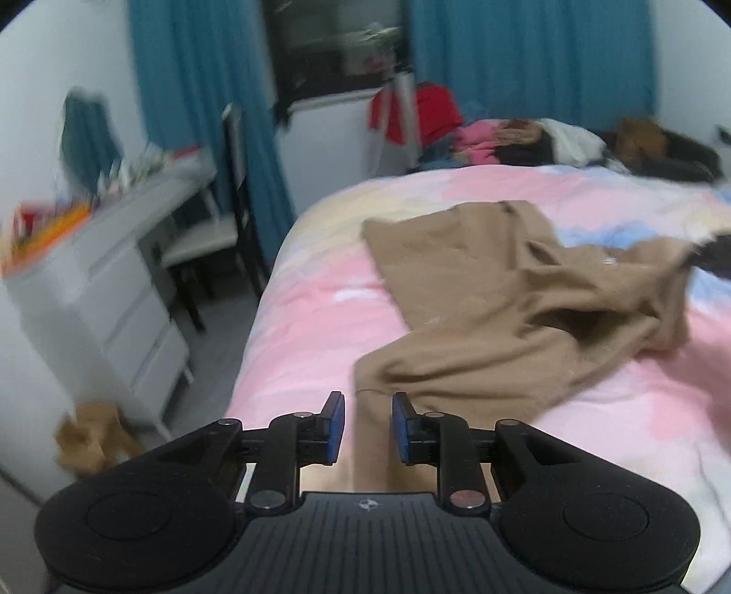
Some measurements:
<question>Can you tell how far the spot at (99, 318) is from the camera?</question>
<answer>0.8m</answer>
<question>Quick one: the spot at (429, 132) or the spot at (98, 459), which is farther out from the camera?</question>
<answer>the spot at (429, 132)</answer>
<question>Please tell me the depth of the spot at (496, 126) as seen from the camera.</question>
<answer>1.4m</answer>
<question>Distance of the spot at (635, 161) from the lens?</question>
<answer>1.3m</answer>
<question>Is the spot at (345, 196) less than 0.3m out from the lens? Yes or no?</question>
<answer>no</answer>
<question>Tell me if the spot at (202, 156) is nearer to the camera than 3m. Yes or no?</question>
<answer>yes</answer>
